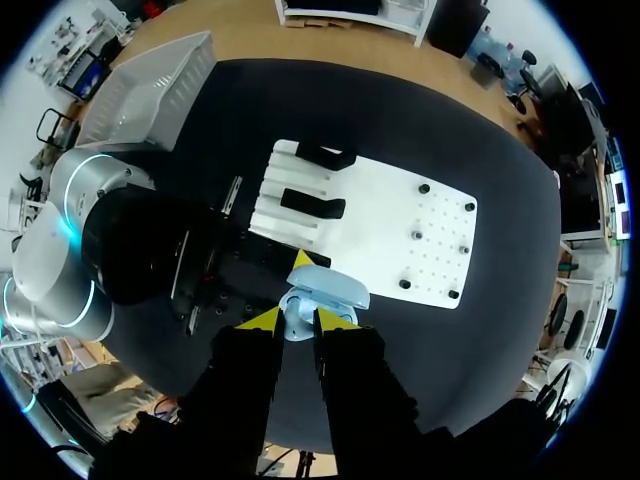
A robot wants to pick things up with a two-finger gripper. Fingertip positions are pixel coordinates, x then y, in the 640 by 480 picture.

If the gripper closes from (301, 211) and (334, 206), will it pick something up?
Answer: No

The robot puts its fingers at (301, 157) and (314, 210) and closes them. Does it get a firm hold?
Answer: No

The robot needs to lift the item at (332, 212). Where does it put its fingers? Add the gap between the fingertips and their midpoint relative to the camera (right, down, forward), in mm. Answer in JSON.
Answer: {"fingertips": [[307, 225], [317, 189]], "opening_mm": 43, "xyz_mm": [6, -30, 239]}

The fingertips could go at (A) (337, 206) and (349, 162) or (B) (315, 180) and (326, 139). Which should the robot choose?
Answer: B

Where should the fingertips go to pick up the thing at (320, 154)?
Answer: [[321, 176], [329, 145]]

